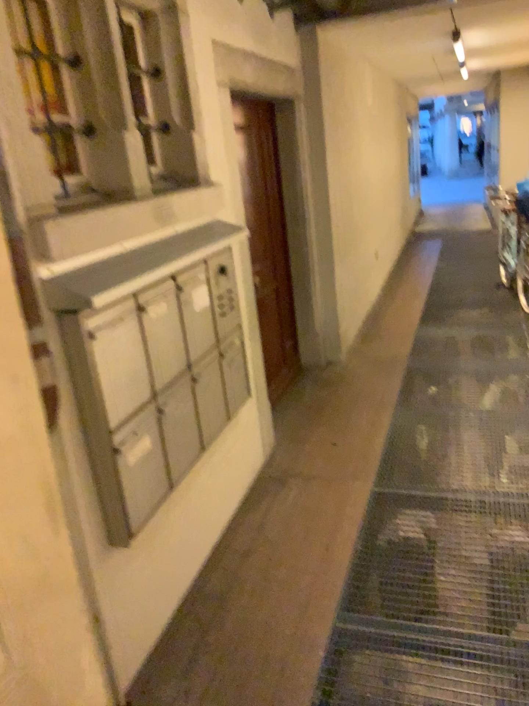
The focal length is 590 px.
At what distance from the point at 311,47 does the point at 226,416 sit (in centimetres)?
307

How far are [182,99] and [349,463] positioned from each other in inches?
84.5

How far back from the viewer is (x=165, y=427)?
220 centimetres

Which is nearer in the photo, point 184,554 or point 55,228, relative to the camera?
point 55,228

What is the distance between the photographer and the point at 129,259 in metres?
1.96

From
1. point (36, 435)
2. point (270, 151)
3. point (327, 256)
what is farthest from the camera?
point (327, 256)

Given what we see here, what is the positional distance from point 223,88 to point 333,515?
7.34 ft

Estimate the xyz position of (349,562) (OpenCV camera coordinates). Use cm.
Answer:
(39, 97, 262)

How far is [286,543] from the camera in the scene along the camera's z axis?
279 centimetres

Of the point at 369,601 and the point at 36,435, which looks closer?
the point at 36,435

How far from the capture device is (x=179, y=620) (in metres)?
2.35

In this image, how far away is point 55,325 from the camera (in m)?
1.60

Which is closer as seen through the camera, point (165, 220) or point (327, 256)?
point (165, 220)

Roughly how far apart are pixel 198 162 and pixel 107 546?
174 cm

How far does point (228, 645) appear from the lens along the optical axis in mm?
2240

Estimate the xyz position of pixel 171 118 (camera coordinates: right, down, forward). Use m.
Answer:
(-0.40, -0.98, 2.55)

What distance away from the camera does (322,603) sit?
237cm

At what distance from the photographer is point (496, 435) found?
3.55 meters

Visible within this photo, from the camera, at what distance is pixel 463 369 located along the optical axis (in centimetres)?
450

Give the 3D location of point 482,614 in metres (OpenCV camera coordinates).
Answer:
(0.84, 1.04, 2.26)

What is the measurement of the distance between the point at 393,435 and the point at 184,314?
6.21ft

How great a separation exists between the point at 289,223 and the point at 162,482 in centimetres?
290

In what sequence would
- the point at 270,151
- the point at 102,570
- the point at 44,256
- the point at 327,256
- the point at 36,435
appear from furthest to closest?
1. the point at 327,256
2. the point at 270,151
3. the point at 102,570
4. the point at 44,256
5. the point at 36,435
